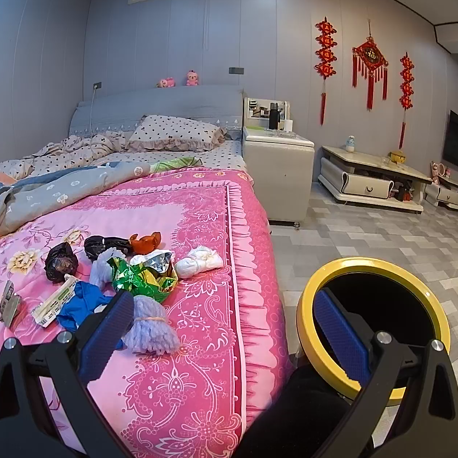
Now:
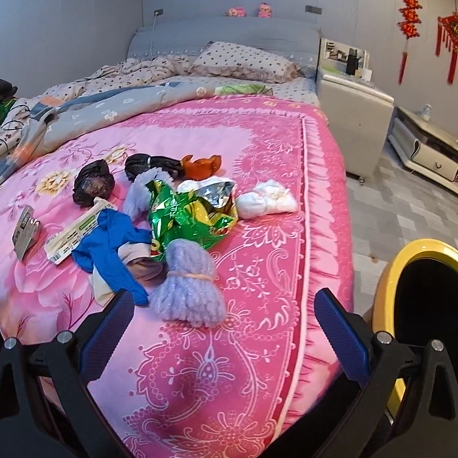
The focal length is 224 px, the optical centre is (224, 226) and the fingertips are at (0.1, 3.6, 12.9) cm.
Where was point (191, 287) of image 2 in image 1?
[151, 325]
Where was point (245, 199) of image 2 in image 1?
[181, 263]
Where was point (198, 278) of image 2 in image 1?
[155, 320]
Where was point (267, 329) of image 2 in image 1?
[213, 350]
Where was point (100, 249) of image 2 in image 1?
[80, 312]
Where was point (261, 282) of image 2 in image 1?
[202, 320]
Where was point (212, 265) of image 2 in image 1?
[164, 313]
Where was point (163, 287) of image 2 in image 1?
[132, 330]
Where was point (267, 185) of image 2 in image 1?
[197, 251]
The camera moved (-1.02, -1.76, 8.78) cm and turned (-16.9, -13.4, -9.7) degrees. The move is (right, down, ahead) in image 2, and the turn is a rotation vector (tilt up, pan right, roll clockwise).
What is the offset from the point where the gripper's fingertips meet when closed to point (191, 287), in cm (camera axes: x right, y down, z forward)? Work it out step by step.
Match in image 1: (151, 325)
Lens distortion: too large to triangulate
Depth by eye ~ 15.9 cm
Right of the camera ~ -2.4 cm
Down from the camera ~ 4.5 cm
Offset = (right, down, depth) - fingertips = (-2.4, 4.5, 15.9) - (0.1, 3.6, 12.9) = (-2.5, 0.9, 3.0) cm
If I closed now, would that point be between the fingertips? no
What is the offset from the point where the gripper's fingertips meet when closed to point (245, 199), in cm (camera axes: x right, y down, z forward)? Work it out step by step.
Match in image 1: (181, 263)
Lens distortion: too large to triangulate
Depth by eye ~ 26.1 cm
Right of the camera = (x - centre x) * depth / focal length = (245 - 224) * 26.1 / 224 = 2.4 cm
Down from the camera = (y - centre y) * depth / focal length = (199 - 226) * 26.1 / 224 = -3.1 cm
Offset = (right, down, depth) - fingertips = (2.4, -3.1, 26.1) - (0.1, 3.6, 12.9) = (2.3, -6.7, 13.2) cm
If I closed now, would that point be between the fingertips? no
